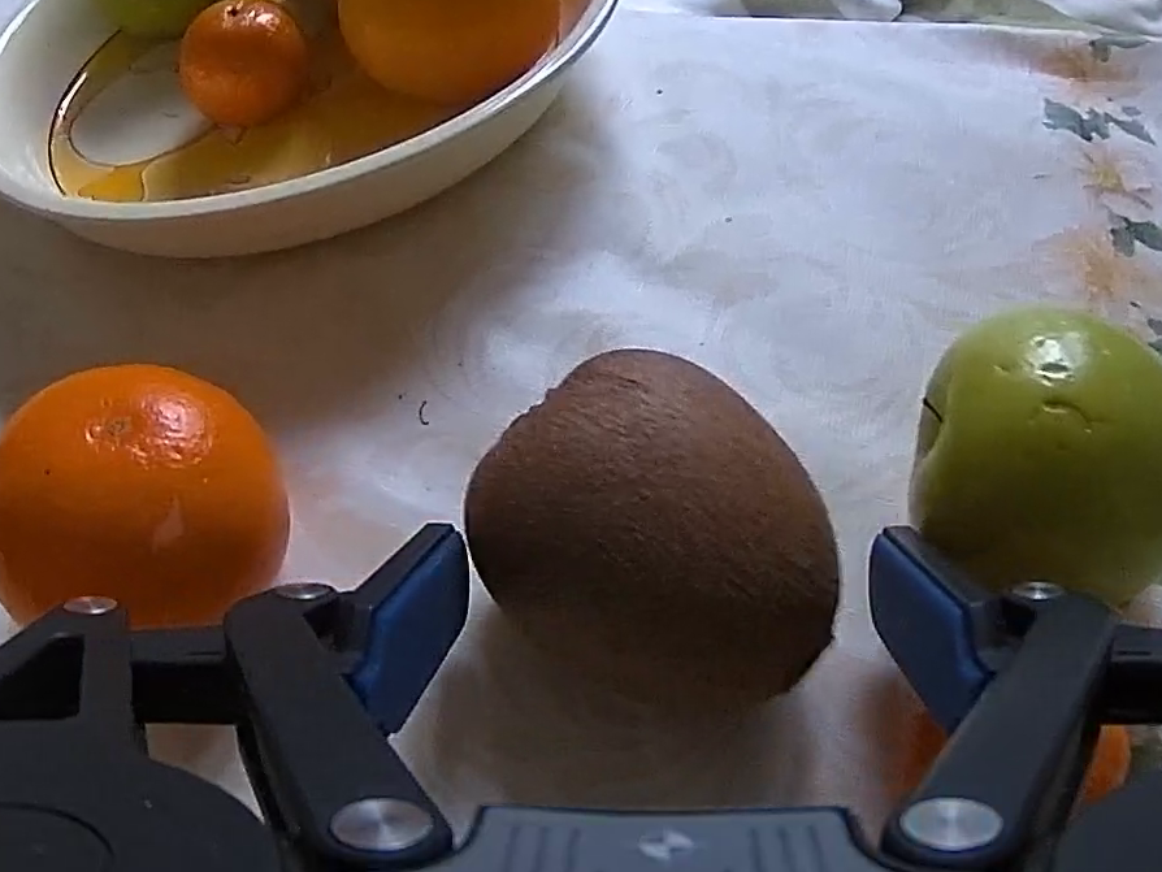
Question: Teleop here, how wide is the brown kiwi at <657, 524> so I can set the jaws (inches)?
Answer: Best guess: 2.0 in.

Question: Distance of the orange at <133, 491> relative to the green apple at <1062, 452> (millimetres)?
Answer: 146 mm

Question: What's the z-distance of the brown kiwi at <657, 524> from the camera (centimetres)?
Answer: That's 11.4 cm.

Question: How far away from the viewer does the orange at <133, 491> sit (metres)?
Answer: Somewhere near 0.135 m.

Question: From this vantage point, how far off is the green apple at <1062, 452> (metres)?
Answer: It's about 0.142 m away.

